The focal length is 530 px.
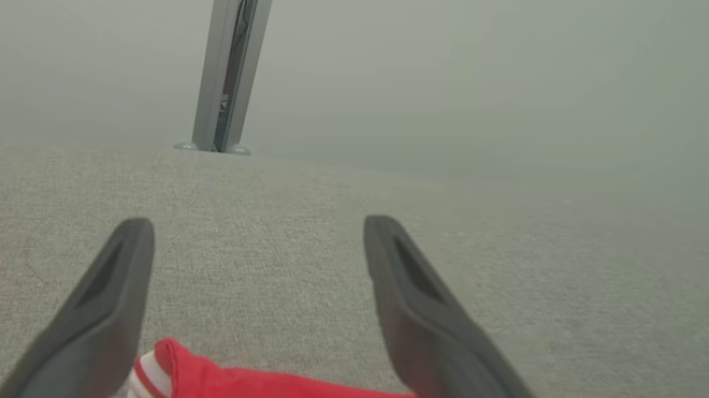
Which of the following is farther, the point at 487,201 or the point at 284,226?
the point at 487,201

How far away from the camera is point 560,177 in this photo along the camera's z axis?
37.78 inches

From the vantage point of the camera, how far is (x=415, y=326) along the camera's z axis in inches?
3.19

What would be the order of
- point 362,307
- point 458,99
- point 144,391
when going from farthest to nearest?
1. point 458,99
2. point 362,307
3. point 144,391

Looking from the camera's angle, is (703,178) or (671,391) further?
(703,178)

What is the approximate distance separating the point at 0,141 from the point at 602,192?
3.112ft

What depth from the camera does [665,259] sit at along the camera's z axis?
49.0 centimetres

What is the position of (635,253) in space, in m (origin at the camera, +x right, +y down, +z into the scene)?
(0.229, 0.045, 0.475)

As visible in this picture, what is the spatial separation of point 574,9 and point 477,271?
58.1 centimetres

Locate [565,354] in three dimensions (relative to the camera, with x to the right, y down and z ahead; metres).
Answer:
(0.115, 0.086, 0.313)

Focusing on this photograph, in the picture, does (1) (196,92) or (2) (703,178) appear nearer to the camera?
(1) (196,92)

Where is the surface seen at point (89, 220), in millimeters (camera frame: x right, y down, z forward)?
(-154, 13, 289)

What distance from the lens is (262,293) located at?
0.28 meters

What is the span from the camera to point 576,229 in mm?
493

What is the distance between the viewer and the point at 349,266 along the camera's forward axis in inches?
12.76

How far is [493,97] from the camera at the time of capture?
83.6 centimetres

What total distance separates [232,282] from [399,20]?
0.55 meters

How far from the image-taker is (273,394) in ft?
0.66

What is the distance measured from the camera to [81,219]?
287 millimetres

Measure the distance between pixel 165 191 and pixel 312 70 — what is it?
0.42 m

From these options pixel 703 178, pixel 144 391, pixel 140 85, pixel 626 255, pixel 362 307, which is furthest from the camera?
pixel 703 178

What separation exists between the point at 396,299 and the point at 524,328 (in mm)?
260

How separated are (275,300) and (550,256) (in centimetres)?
23.2
